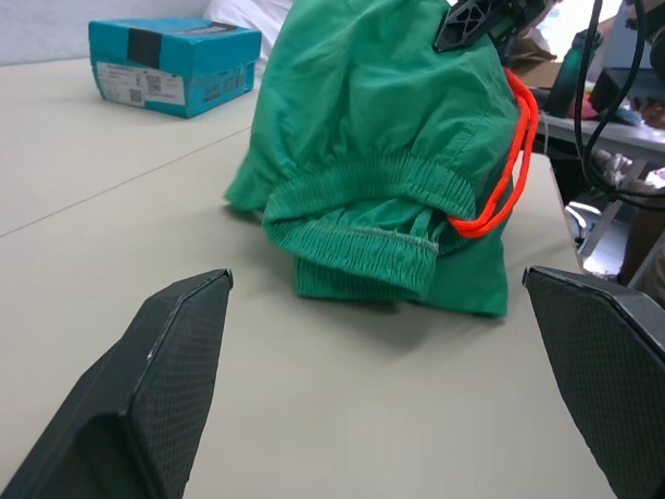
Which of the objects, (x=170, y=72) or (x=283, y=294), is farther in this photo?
(x=170, y=72)

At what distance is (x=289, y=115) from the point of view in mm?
295

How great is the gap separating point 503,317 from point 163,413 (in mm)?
277

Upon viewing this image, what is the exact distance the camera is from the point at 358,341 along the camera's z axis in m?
0.253

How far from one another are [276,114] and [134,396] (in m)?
0.265

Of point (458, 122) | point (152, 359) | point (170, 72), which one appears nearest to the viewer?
point (152, 359)

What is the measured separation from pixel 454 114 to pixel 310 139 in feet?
0.304

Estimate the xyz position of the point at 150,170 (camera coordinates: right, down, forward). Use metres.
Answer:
(-0.176, -0.077, 0.411)

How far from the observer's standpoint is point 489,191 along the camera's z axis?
0.279 metres

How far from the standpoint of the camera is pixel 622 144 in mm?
1037

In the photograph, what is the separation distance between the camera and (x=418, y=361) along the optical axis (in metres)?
0.247

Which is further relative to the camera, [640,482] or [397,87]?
[397,87]

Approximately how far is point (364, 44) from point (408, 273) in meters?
0.154

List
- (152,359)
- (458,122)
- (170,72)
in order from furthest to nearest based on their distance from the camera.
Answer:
(170,72)
(458,122)
(152,359)

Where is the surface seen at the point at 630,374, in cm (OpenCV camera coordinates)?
(4.6, 1.9, 6.6)

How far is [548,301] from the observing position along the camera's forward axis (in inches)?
3.65

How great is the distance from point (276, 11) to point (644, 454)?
40.44 inches

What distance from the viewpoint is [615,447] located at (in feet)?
0.228

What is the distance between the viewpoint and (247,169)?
33.4cm

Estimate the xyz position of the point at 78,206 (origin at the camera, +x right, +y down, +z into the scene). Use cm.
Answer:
(-20.0, -3.4, 33.4)

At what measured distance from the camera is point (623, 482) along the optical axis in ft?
0.224

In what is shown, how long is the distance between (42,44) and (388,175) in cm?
63.3

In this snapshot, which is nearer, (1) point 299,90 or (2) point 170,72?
(1) point 299,90
